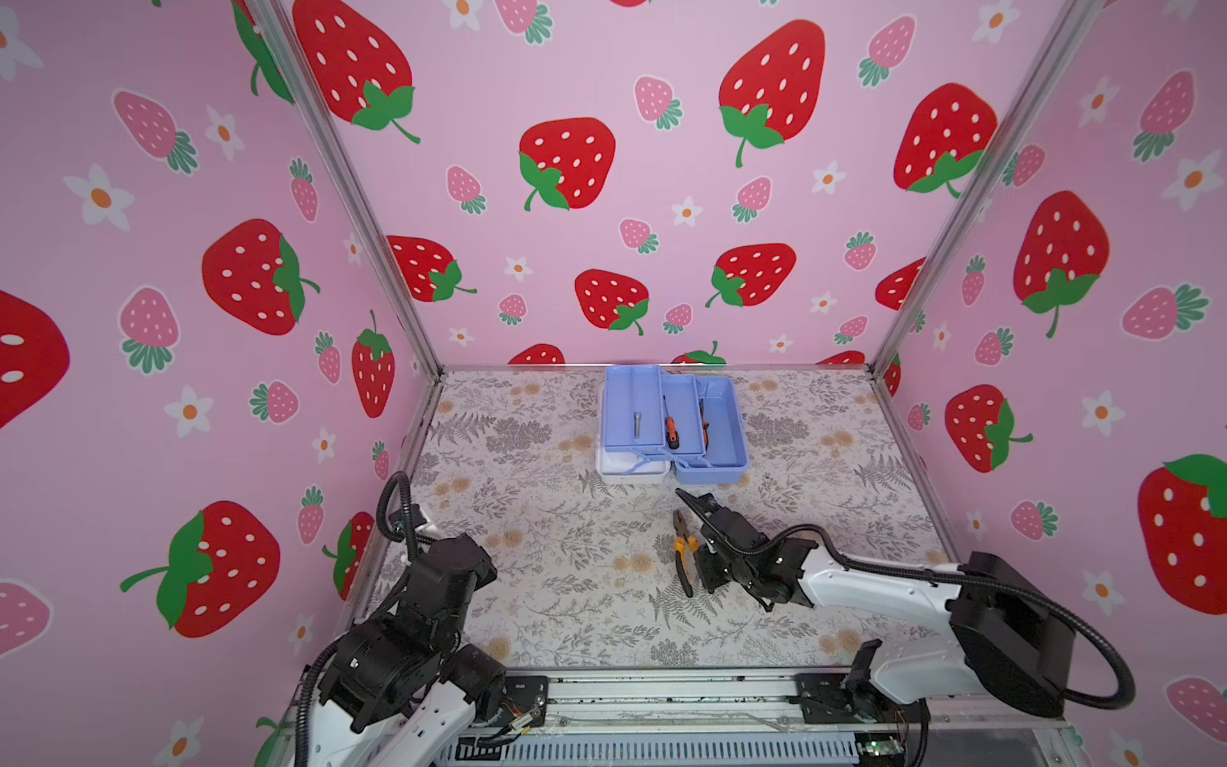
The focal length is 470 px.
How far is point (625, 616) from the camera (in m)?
0.848
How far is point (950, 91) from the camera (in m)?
0.799
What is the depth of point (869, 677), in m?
0.639
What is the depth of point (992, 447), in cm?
88.2
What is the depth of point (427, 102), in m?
0.811
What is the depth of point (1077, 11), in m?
0.692
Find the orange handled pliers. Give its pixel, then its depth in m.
(706, 426), 1.108 m
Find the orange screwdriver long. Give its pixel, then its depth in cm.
(671, 430), 99.9 cm
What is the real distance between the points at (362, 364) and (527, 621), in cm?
61.4
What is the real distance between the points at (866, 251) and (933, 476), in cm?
53.8
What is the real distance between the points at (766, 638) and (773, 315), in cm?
72.8
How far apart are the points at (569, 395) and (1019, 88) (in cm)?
103.8
